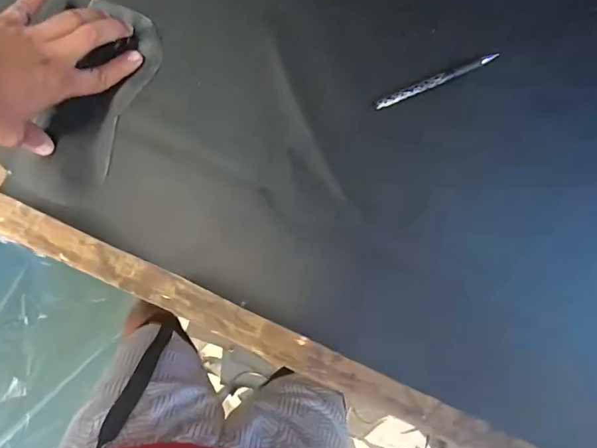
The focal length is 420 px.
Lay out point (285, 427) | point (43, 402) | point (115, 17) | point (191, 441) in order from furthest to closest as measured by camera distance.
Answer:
point (43, 402), point (285, 427), point (191, 441), point (115, 17)

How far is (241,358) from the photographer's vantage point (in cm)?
127.8

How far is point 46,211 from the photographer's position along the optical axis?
428 mm

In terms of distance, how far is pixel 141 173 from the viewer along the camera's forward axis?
43.1 cm

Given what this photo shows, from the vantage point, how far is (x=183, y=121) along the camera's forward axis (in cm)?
43.7

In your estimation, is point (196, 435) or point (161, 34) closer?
point (161, 34)

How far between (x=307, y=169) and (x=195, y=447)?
0.339m

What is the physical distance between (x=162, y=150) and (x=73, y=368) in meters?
0.913

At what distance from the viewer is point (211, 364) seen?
128.8 cm

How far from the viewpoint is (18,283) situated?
938mm

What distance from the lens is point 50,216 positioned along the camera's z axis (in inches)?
16.97

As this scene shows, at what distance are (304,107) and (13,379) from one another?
943mm

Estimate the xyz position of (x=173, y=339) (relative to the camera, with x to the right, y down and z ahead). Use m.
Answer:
(-0.215, 0.198, 0.718)

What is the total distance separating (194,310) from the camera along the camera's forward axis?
438mm

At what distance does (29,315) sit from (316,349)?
84.2 centimetres

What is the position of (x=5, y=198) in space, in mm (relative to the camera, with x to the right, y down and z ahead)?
(-298, -26, 426)

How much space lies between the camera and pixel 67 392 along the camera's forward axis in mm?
1081

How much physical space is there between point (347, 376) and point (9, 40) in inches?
17.09

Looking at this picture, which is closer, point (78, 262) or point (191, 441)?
point (78, 262)

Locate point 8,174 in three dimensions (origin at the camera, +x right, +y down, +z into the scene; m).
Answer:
(-0.295, -0.051, 0.426)

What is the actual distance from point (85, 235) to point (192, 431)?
263 mm

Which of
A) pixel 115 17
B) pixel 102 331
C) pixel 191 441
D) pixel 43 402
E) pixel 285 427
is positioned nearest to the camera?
pixel 115 17
